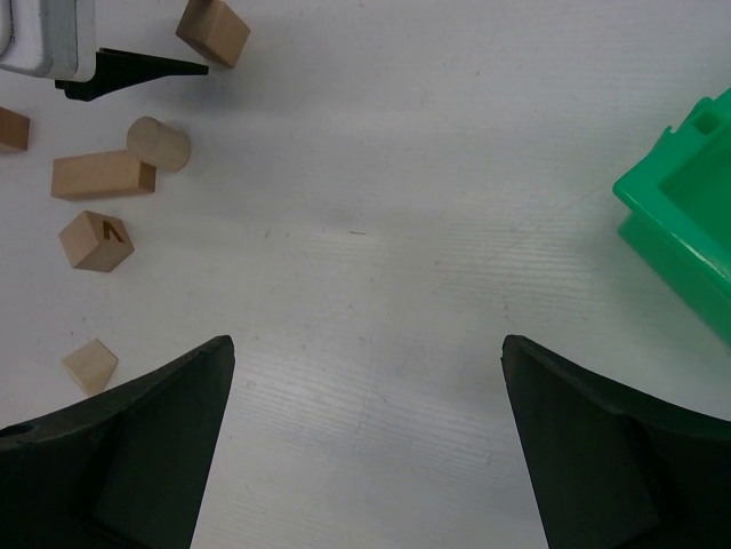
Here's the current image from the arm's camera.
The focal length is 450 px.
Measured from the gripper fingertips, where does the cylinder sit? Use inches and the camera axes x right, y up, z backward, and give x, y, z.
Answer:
(-5.6, 4.3, -6.1)
